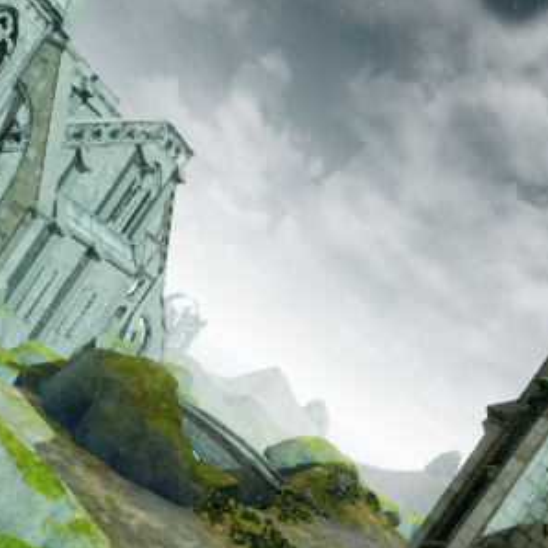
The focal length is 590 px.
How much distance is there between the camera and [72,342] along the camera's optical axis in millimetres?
33725

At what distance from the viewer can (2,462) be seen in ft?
37.2

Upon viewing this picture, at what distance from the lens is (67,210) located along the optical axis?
2973cm

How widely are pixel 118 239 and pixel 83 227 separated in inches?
133

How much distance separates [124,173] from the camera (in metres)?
32.6

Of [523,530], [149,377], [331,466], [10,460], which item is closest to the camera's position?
[523,530]

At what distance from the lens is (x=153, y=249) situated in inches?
1683

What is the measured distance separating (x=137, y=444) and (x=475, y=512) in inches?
482

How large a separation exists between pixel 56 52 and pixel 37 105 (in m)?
2.32

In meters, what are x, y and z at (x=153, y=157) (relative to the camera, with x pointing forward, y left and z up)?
(33.88, 6.76, 6.09)

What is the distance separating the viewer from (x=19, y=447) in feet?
38.6

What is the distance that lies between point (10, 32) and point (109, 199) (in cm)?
974

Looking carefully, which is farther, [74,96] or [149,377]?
[74,96]

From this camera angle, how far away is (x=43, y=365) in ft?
81.5

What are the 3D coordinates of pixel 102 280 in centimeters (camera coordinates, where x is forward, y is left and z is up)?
(3348, 985, -60)

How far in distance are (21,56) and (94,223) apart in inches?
364

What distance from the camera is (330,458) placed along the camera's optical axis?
39784 millimetres

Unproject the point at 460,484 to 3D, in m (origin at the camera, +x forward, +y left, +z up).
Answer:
(18.95, -6.20, -7.10)

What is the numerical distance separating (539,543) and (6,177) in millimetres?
25739

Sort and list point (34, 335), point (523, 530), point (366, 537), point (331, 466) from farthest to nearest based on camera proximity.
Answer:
1. point (331, 466)
2. point (366, 537)
3. point (34, 335)
4. point (523, 530)

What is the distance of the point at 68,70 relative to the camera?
81.7 ft

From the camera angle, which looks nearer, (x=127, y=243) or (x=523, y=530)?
(x=523, y=530)

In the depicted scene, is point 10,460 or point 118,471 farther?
point 118,471
